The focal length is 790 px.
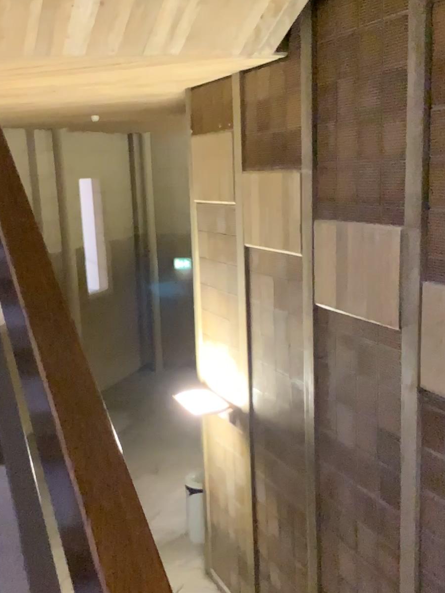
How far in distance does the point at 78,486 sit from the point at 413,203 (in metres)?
3.95

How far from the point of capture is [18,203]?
0.97 meters

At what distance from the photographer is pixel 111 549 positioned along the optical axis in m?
0.54

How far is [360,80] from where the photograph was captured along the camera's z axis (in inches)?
186

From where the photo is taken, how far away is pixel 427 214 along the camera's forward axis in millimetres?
4256

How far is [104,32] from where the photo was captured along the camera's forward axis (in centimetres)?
488

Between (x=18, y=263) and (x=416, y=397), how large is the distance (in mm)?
3925

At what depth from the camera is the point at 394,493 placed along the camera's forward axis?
190 inches

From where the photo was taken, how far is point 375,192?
4684 mm

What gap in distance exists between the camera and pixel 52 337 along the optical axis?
2.47 feet

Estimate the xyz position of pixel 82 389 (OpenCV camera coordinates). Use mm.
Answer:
(-124, 82, 692)

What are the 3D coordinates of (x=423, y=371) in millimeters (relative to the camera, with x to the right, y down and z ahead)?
(1104, 411, 4394)

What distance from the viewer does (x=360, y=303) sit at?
193 inches

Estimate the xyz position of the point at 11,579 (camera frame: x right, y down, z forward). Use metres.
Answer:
(-0.35, 0.47, 1.27)
